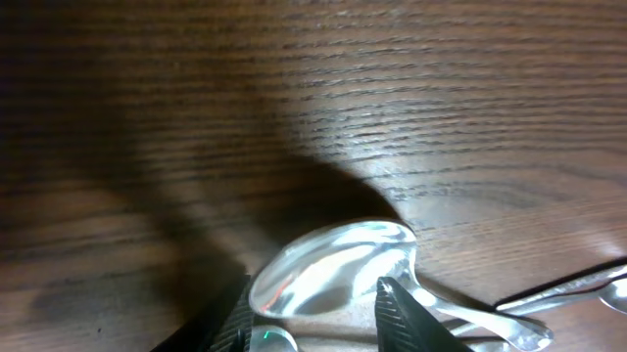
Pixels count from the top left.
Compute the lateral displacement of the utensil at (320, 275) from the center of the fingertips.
right: 0.3 centimetres
